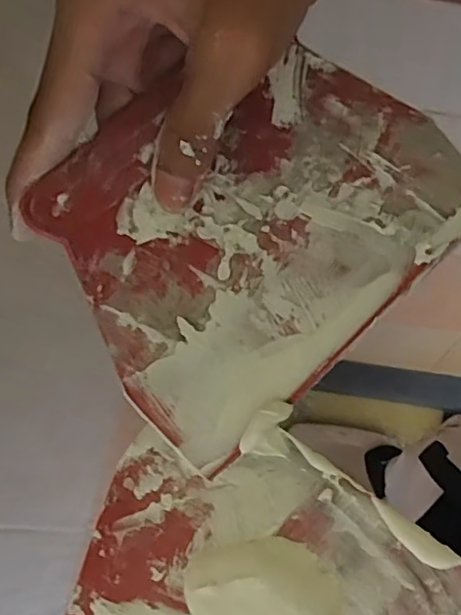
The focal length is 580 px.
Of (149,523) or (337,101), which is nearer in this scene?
(149,523)

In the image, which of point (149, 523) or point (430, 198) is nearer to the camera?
point (149, 523)

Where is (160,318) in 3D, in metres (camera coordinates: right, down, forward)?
(-0.027, 0.005, 0.238)

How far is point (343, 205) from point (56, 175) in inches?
4.53

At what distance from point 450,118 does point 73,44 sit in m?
0.410

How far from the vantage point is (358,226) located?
0.809 feet

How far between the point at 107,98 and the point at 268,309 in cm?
10.5

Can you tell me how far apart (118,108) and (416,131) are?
0.125 m

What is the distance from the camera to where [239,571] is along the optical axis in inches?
8.01

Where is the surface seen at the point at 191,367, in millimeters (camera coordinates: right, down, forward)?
(-15, 25, 234)

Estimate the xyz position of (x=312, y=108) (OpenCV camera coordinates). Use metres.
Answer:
(0.035, -0.084, 0.253)

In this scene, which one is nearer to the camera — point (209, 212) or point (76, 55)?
point (76, 55)

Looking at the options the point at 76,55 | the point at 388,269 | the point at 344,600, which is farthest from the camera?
the point at 388,269

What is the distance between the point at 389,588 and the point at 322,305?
0.368ft

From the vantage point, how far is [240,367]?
0.771ft

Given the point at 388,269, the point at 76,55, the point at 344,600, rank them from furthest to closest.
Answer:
the point at 388,269, the point at 76,55, the point at 344,600

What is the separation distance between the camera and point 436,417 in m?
1.455

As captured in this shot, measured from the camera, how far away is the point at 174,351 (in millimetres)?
236

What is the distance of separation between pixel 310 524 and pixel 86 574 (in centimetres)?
8.9

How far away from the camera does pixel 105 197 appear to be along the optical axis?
9.60 inches

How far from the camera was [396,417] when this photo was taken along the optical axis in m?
1.446

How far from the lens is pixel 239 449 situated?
228 millimetres

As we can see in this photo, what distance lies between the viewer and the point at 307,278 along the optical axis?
242 mm
